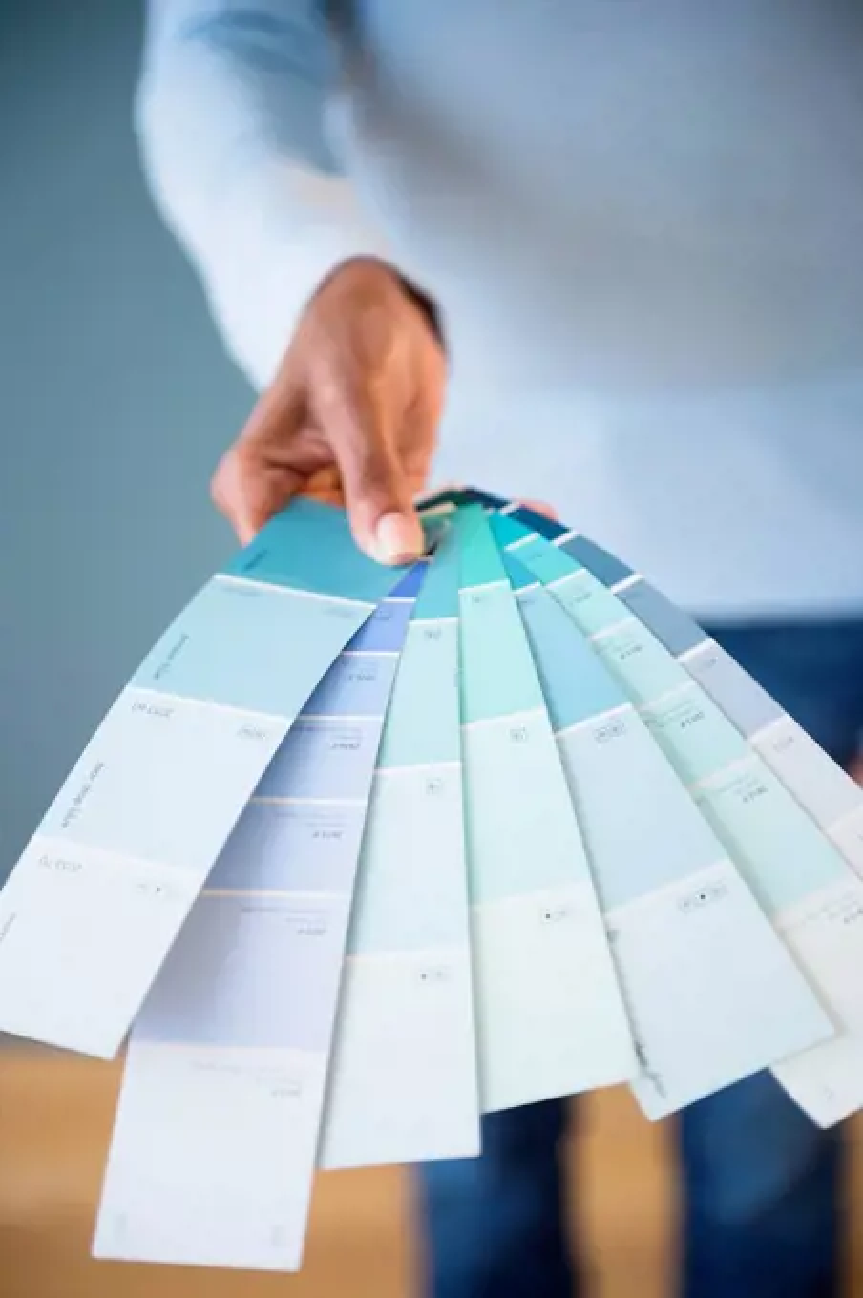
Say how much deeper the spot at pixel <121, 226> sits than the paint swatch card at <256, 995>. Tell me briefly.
by 10.9 cm
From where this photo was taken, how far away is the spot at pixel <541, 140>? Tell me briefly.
Maybe 55.1 cm.
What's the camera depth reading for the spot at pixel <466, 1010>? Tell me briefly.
44.7 cm.
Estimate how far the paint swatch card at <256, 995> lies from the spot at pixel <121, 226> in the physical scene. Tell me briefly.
Roughly 24.7 cm.
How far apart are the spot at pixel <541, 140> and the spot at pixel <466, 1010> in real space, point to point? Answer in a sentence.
My estimate is 26.5 cm.
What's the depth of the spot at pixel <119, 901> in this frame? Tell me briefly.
Maybe 44.8 cm.
